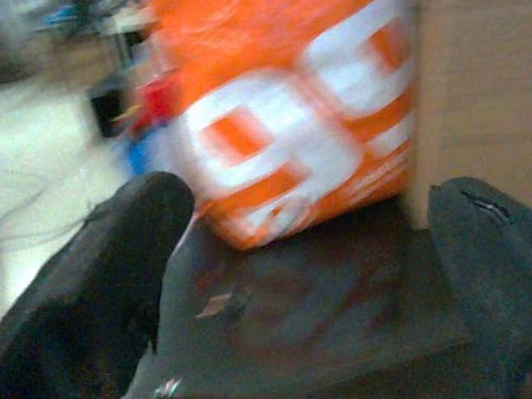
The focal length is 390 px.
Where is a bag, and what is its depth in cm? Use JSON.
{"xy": [292, 53], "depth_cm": 42.6}
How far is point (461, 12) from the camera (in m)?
0.398
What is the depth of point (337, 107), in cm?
45.9
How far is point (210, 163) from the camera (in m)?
0.479
